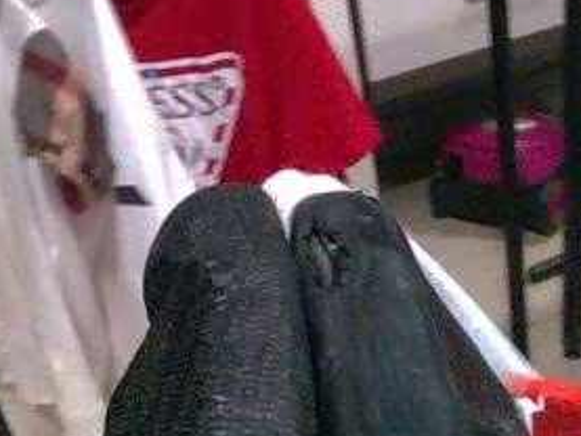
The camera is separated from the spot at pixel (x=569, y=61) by 1054 millimeters.
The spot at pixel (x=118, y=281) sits 843 millimeters from the camera.
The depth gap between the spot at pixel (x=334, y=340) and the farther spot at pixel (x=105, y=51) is 625 millimeters.
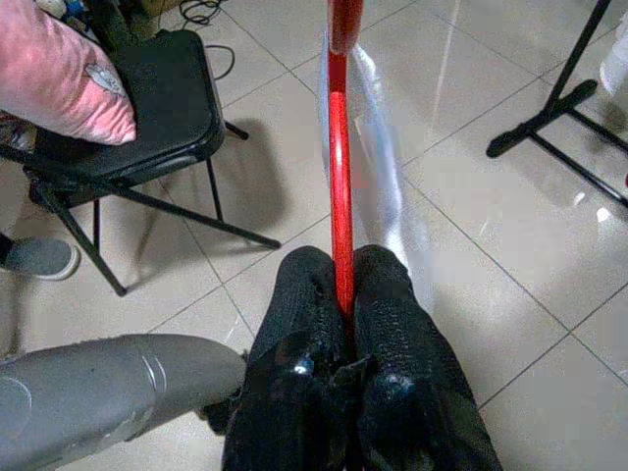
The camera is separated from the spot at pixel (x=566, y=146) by 1007 millimeters.
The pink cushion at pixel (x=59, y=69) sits 630 millimeters from the camera.
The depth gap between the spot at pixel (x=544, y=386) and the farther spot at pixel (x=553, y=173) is 210 millimeters.
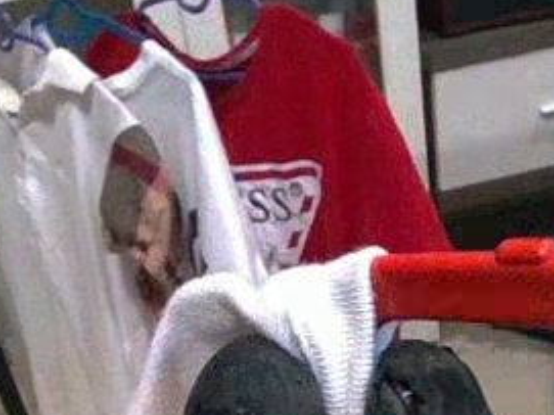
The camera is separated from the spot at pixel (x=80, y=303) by 812 millimeters.
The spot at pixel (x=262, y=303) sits 89 millimeters from the camera.
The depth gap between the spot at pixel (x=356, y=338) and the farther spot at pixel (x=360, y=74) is 644 millimeters.
